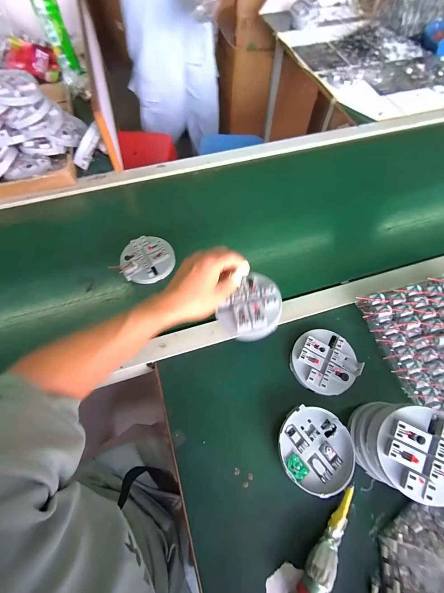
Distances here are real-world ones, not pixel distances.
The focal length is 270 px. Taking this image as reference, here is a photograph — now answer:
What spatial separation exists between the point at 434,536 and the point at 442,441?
12.8 centimetres

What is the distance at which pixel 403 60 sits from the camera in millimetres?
914

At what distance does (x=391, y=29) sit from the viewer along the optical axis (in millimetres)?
963

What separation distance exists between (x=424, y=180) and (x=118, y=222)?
1.117m

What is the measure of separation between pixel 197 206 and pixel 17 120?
478 millimetres

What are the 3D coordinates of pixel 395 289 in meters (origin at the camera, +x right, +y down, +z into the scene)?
(0.312, -0.013, 0.480)

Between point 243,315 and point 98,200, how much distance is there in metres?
0.984

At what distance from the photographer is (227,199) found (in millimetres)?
876

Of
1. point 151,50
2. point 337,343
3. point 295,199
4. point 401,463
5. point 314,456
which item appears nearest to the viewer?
point 401,463

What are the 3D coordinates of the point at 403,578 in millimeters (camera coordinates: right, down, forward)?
(220, 342, 325)

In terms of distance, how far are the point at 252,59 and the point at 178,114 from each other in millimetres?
431

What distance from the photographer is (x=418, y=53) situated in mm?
930

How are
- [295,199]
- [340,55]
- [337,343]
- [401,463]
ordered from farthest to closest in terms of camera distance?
1. [340,55]
2. [295,199]
3. [337,343]
4. [401,463]

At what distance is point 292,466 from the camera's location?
366mm

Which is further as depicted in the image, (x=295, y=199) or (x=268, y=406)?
(x=295, y=199)

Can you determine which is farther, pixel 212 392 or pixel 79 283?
pixel 79 283

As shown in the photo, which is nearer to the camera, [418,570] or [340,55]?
[418,570]

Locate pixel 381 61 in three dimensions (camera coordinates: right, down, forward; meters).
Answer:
(0.542, -0.798, 0.909)

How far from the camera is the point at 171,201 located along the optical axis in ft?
2.836

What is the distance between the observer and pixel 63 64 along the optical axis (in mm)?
822

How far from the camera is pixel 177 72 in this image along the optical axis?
1112 millimetres

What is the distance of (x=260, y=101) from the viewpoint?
137.4 cm

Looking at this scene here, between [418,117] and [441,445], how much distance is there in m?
0.853
